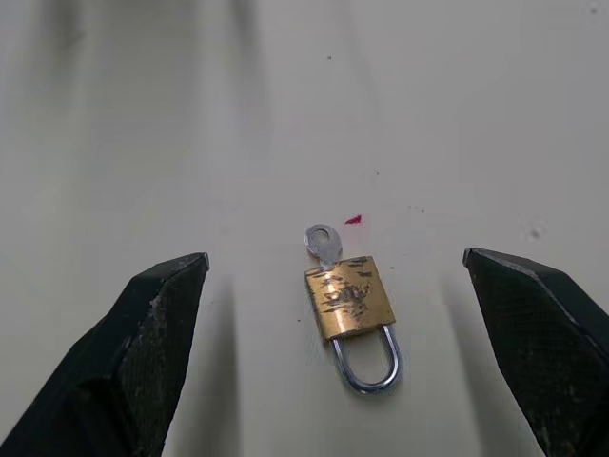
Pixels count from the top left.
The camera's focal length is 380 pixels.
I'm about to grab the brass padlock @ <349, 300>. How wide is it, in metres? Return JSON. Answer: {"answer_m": 0.022}
